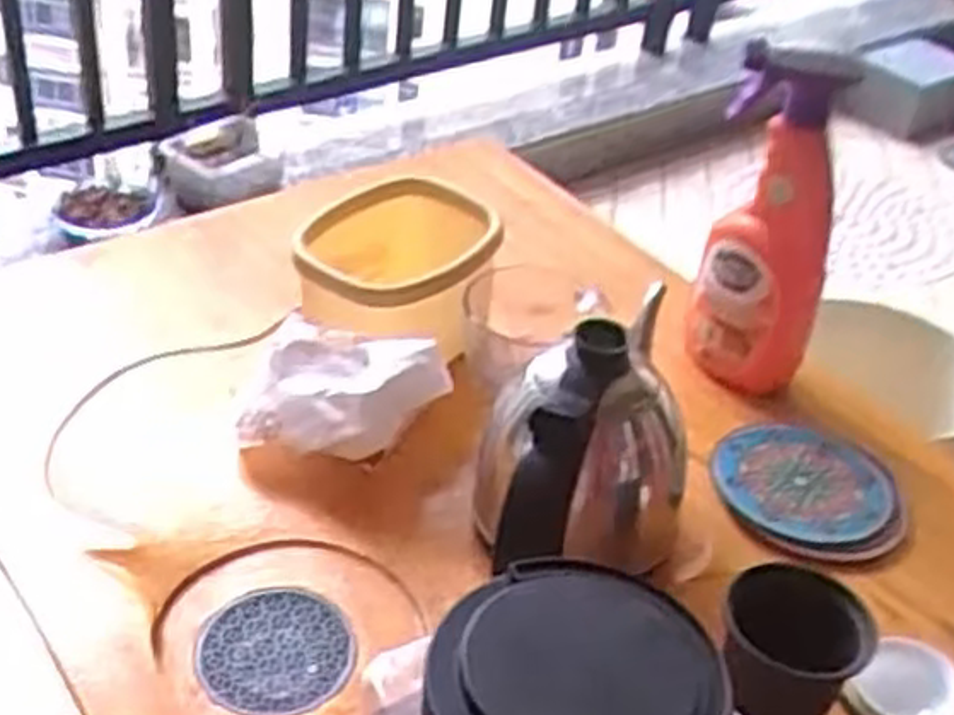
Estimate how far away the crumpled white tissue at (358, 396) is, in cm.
77.1
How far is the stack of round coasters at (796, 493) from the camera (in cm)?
77.8
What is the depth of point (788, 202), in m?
0.80
